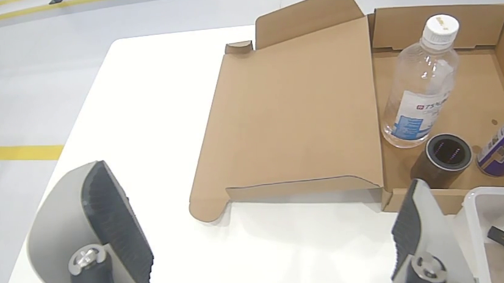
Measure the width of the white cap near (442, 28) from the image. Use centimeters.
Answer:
3
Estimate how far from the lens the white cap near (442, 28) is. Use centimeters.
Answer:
27
